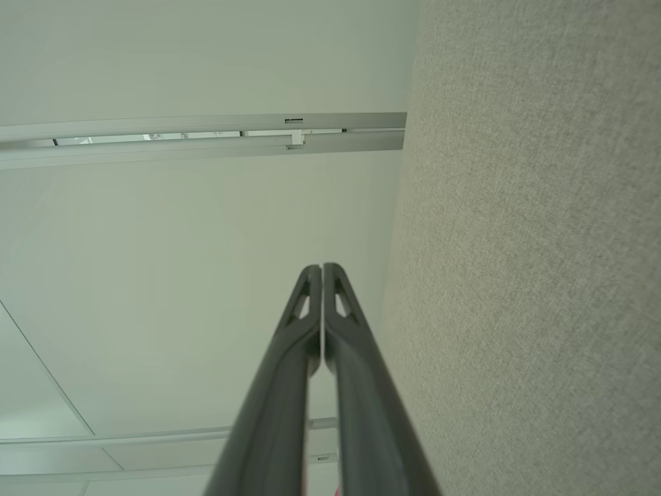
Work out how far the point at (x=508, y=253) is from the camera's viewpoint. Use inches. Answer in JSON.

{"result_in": 8.0}

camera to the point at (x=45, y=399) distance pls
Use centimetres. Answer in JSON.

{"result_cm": 95.8}

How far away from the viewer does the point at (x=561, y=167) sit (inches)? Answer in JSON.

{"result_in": 6.4}

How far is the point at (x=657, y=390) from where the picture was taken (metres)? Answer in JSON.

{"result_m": 0.126}

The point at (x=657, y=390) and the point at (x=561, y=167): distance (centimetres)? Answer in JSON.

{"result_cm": 9.8}

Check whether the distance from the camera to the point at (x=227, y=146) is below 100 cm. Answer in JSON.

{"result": true}

